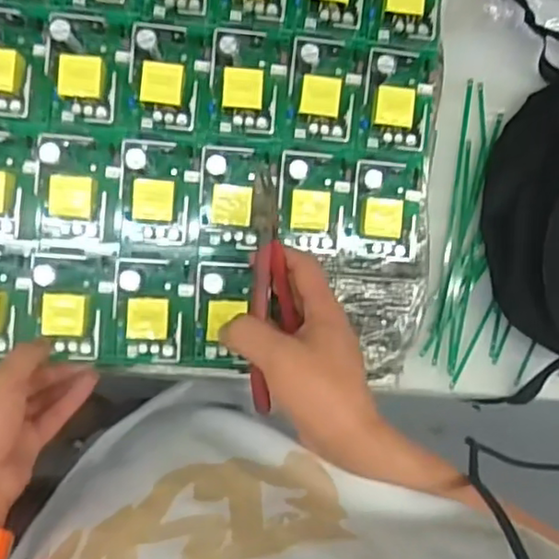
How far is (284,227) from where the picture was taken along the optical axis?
0.50 m

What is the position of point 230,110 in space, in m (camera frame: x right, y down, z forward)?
(-0.037, -0.130, 0.494)

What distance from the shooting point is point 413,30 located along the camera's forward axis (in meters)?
0.49

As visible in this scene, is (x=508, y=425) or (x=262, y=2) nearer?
(x=262, y=2)

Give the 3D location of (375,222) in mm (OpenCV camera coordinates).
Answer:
(75, -45, 500)

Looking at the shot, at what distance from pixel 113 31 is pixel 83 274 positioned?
182mm

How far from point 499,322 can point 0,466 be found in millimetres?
473

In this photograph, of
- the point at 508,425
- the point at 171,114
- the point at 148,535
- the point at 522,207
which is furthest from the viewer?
the point at 508,425

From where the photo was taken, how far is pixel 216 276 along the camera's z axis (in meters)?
0.48

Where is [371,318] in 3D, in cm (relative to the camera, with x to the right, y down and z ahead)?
(7.6, 3.2, 53.0)

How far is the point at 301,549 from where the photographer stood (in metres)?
0.32

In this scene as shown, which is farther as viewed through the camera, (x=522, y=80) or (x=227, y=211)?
(x=522, y=80)

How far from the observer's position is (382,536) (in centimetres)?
33.3

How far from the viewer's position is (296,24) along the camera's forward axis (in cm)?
49.9

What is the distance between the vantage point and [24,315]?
0.48 metres

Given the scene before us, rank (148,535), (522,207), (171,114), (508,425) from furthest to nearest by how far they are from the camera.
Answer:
(508,425) > (522,207) > (171,114) > (148,535)

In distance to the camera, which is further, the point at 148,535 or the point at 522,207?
the point at 522,207

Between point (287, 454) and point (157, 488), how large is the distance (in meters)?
0.08

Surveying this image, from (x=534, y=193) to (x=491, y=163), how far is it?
0.05 metres

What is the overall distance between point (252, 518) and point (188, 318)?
0.19 meters

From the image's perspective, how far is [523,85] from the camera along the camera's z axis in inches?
25.14

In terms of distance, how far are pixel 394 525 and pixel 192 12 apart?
37.7 centimetres

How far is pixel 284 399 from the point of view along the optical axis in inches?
15.29
